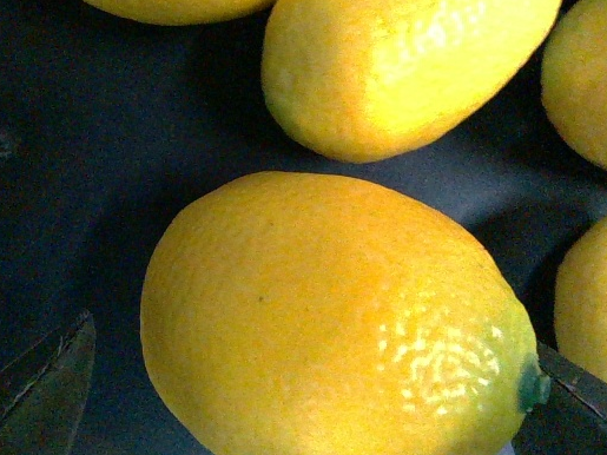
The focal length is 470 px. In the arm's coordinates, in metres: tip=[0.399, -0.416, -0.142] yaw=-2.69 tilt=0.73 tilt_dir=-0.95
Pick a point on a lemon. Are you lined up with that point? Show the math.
Lemon: at (330, 331)
Going straight down, the gripper lands at: (284, 330)
Error right in the picture ≈ 0.009 m
Error up in the picture ≈ 0.000 m
Picture right, in the arm's axes = (cos(yaw), sin(yaw)) = (cos(-2.69), sin(-2.69)) = (-0.900, -0.436)
Picture up, in the arm's axes = (-sin(yaw), cos(yaw)) = (0.436, -0.900)
Move = error right × picture right + error up × picture up = 0.009 × (-0.900, -0.436) + 0.000 × (0.436, -0.900) = (-0.008, -0.004) m
Goal = tip + move = (0.399, -0.416) + (-0.008, -0.004) = (0.391, -0.420) m
Length of the move = √((-0.008)² + (-0.004)²) = 0.009 m
Lined up (within 0.02 m)? 0.009 < 0.02, so yes
